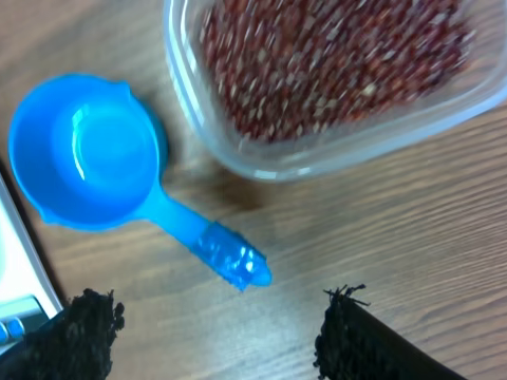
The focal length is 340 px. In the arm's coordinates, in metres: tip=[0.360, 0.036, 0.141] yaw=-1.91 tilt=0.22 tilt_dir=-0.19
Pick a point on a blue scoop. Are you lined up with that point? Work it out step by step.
Blue scoop: at (88, 138)
Spot straight below the gripper: (229, 193)
Error right in the image ~ -0.096 m
Error up in the image ~ 0.037 m
Image right, in the arm's axes = (cos(yaw), sin(yaw)) = (cos(-1.91), sin(-1.91)) = (-0.333, -0.943)
Image up, in the arm's axes = (-sin(yaw), cos(yaw)) = (0.943, -0.333)
Move = error right * image right + error up * image up = -0.096 * (-0.333, -0.943) + 0.037 * (0.943, -0.333) = (0.067, 0.078) m
Goal = tip + move = (0.360, 0.036) + (0.067, 0.078) = (0.427, 0.114) m
Distance to move = sqrt(0.067**2 + 0.078**2) = 0.103 m
Lined up (within 0.02 m)? 0.103 >= 0.02, so no
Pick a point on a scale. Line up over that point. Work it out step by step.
Scale: at (0, 302)
Spot straight below the gripper: (229, 193)
Error right in the image ~ -0.163 m
Error up in the image ~ -0.079 m
Image right, in the arm's axes = (cos(yaw), sin(yaw)) = (cos(-1.91), sin(-1.91)) = (-0.333, -0.943)
Image up, in the arm's axes = (-sin(yaw), cos(yaw)) = (0.943, -0.333)
Move = error right * image right + error up * image up = -0.163 * (-0.333, -0.943) + (-0.079) * (0.943, -0.333) = (-0.020, 0.180) m
Goal = tip + move = (0.360, 0.036) + (-0.020, 0.180) = (0.340, 0.216) m
Distance to move = sqrt((-0.020)**2 + 0.180**2) = 0.181 m
Lined up to begin with (within 0.02 m)? 0.181 >= 0.02, so no
